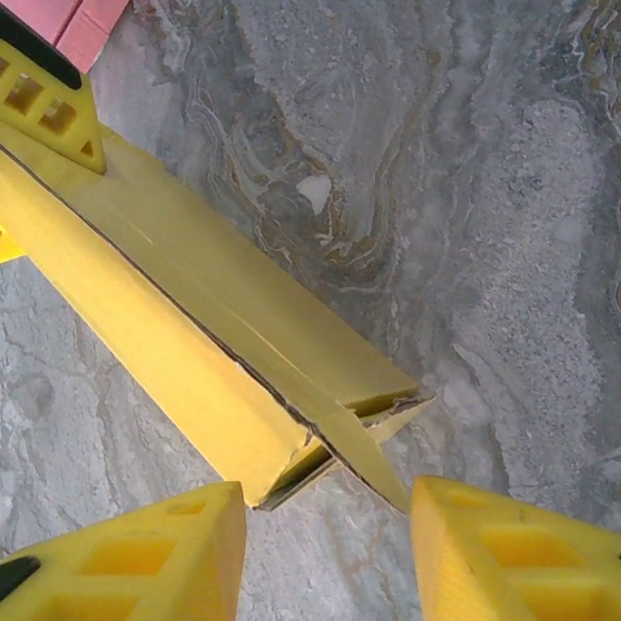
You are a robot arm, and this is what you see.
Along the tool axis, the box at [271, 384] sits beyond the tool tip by 2.6 centimeters.
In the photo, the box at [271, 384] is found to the left of the gripper.
